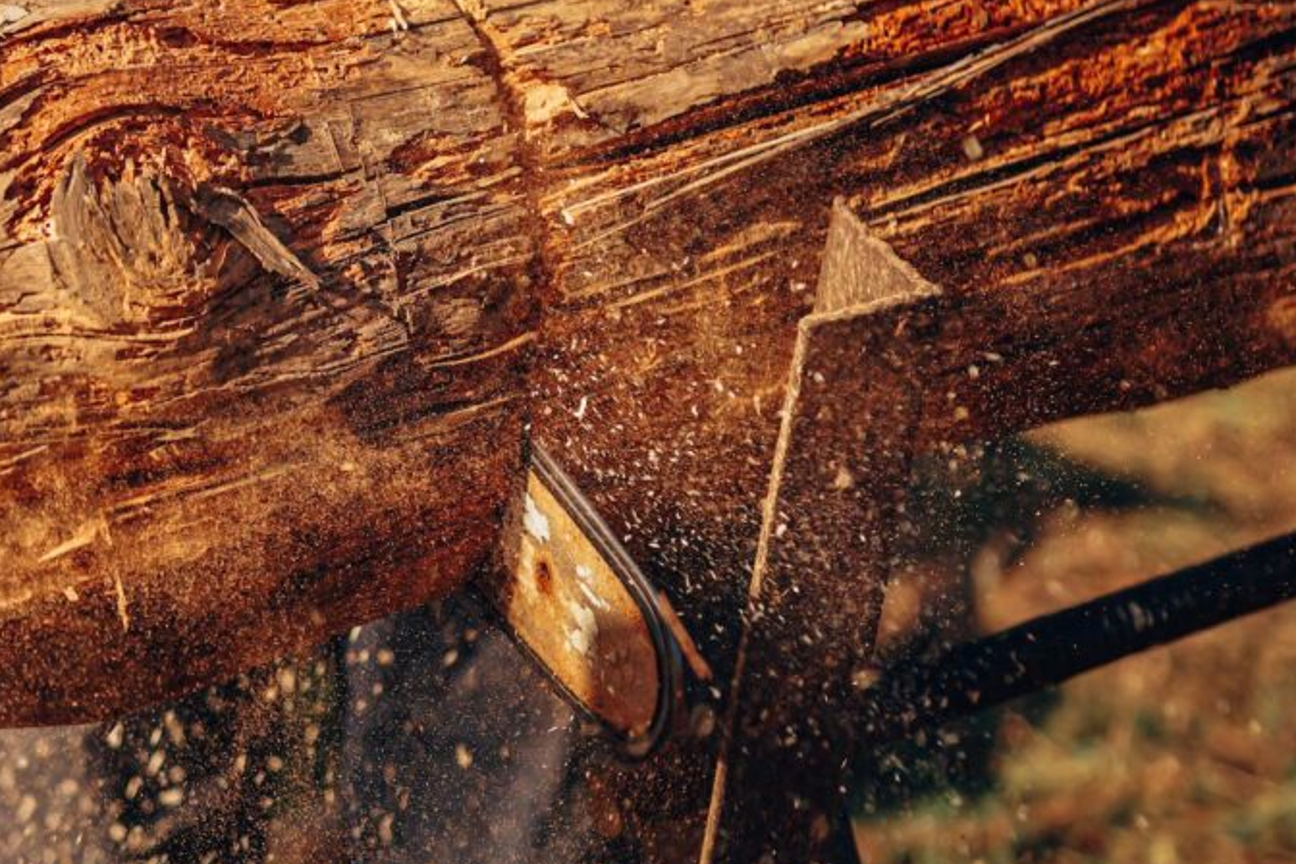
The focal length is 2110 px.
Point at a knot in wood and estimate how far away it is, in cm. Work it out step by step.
Position in the image: (139, 222)
Endpoints: (135, 118), (143, 326)
Apparent span = sqrt((143 - 135)**2 + (326 - 118)**2) = 208 px
Physical span ~ 5.7 cm
Distance = focal length * physical span / apparent span = 2110 * 5.7 / 208 = 57.8 cm
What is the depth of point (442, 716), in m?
0.81
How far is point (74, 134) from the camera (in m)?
0.58
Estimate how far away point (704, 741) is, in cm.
61.9
